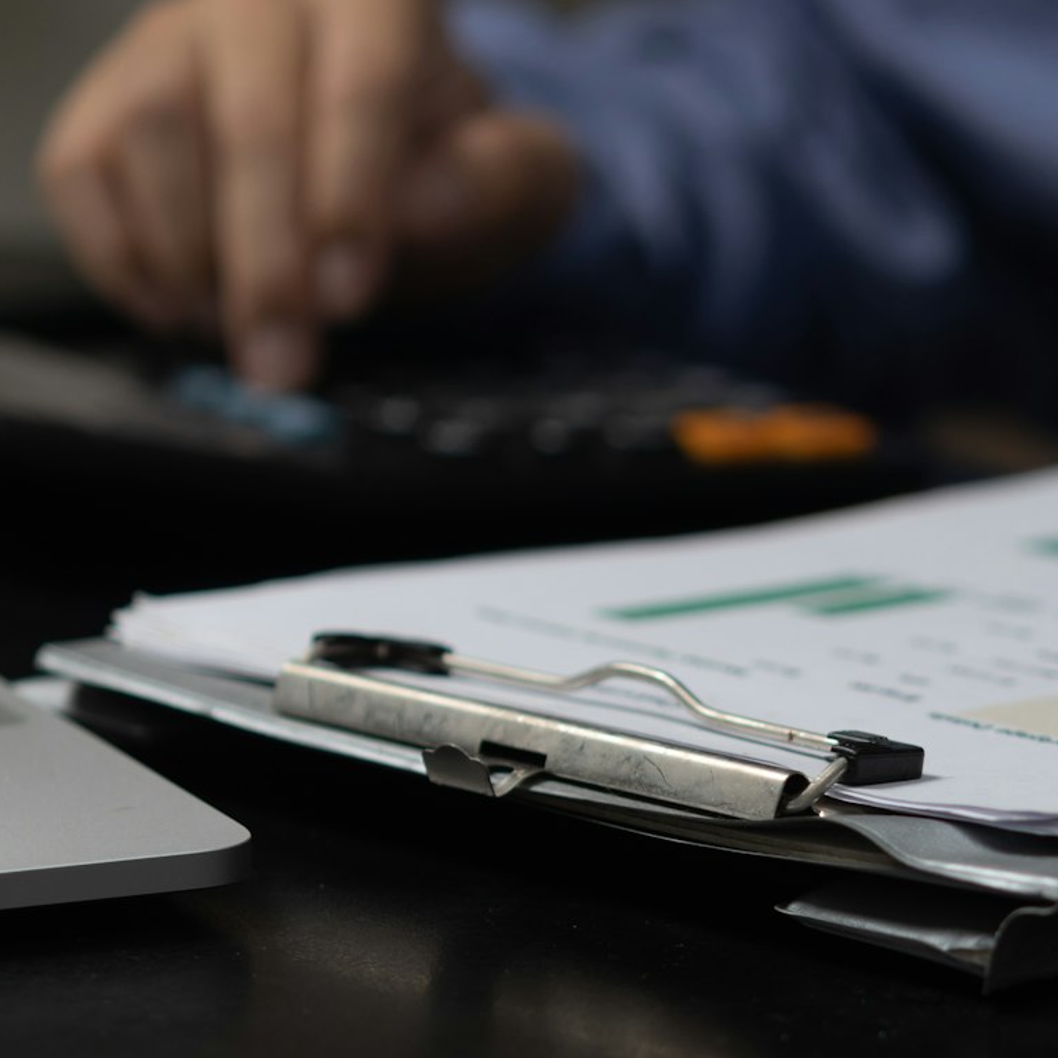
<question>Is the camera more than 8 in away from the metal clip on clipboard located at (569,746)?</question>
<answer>Yep</answer>
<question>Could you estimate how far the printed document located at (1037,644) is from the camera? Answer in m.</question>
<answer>0.572 m.</answer>
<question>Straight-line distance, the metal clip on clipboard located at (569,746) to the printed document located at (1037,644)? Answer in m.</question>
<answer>roughly 0.093 m</answer>
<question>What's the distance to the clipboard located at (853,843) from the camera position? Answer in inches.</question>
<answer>The depth is 19.0 in.</answer>
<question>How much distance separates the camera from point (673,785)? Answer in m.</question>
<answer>0.493 m, roughly.</answer>
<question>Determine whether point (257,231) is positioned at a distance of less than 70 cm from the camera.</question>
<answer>Nope</answer>
